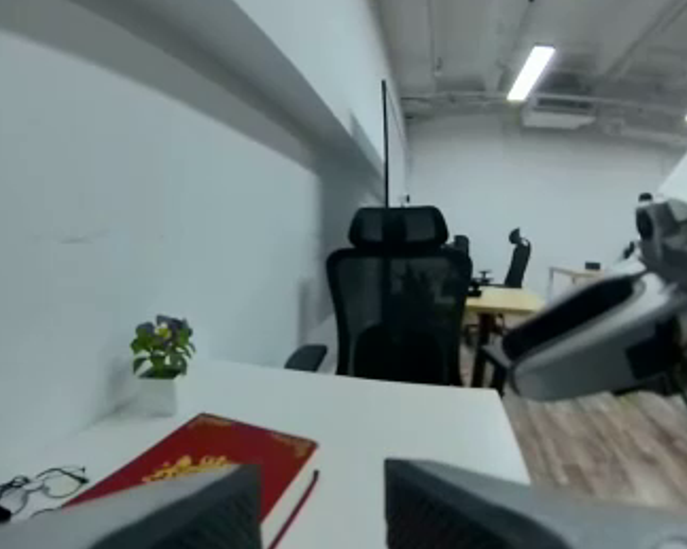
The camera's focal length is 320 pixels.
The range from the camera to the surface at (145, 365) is 16 inches.
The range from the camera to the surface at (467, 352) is 105 inches.
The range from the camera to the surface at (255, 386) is 21 inches.
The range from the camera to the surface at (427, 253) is 43 inches.
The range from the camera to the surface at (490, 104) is 159 inches.
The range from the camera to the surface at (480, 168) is 161 inches.
